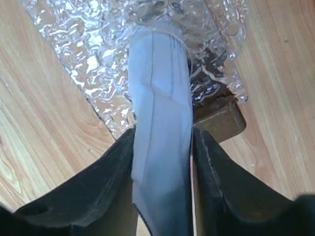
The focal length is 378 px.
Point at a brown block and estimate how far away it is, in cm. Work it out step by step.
Position in the image: (222, 117)
Edges: (210, 100), (229, 139)
Apparent span = √((229 - 210)² + (139 - 100)²) = 43 px
True span ≈ 2.2 cm
Depth = focal length · true span / apparent span = 378 · 2.2 / 43 = 19.3 cm
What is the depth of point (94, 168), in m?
0.100
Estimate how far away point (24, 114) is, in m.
0.278
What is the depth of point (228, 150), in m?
0.302
